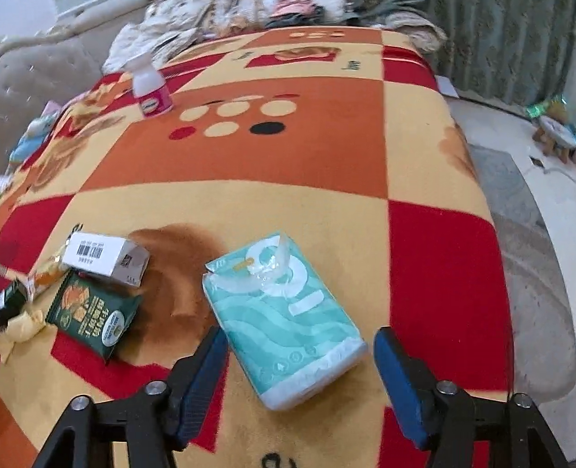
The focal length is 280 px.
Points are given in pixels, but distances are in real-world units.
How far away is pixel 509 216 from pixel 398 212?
2.972 ft

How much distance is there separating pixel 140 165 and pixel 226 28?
1.230 meters

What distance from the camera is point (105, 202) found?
24.2 cm

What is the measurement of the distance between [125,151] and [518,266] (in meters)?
0.986

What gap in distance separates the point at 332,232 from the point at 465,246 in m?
0.092

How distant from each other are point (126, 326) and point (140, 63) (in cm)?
35.8

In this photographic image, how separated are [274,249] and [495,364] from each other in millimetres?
138

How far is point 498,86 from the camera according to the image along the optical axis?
4.339 ft

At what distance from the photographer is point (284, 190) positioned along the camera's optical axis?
0.685ft

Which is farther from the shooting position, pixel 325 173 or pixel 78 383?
pixel 325 173

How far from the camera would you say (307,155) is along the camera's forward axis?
0.769 ft

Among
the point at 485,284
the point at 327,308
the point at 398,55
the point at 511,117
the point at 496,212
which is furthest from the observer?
the point at 511,117

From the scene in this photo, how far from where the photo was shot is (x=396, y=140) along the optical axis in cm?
23.9

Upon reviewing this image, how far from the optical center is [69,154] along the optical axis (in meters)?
0.355

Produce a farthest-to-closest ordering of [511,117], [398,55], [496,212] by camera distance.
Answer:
[511,117] → [496,212] → [398,55]

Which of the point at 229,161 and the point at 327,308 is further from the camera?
the point at 229,161

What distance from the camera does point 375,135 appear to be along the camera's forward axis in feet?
0.809

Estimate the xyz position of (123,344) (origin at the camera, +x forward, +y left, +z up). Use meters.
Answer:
(0.145, 0.106, -0.068)

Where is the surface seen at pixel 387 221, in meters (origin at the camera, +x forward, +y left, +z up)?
(0.179, -0.066, 0.009)

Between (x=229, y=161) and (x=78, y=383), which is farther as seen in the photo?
(x=229, y=161)

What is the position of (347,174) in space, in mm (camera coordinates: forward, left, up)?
(212, -46, 47)

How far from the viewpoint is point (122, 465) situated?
9.5 centimetres

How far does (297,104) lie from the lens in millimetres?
304
